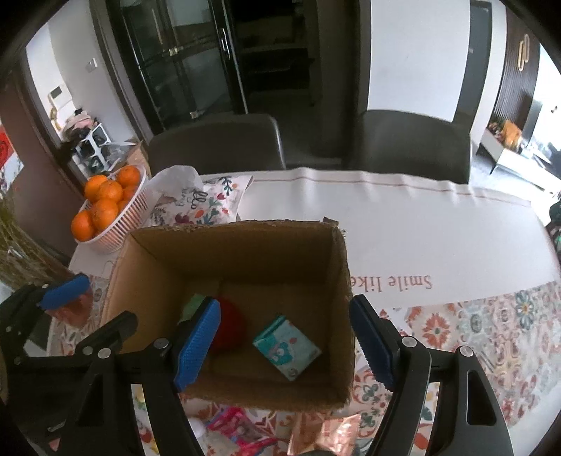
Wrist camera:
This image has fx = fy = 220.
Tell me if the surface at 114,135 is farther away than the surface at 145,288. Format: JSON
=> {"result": true}
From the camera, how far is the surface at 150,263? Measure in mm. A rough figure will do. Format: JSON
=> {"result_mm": 243}
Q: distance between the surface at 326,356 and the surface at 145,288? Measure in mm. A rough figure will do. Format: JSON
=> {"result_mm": 246}
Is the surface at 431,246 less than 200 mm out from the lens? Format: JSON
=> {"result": false}
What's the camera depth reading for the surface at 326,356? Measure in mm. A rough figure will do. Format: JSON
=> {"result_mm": 244}
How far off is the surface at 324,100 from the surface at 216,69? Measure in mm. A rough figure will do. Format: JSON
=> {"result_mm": 724}
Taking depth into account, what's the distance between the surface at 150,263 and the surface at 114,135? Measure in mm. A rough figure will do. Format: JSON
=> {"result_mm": 1706}
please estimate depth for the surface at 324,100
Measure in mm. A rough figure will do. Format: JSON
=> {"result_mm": 1203}
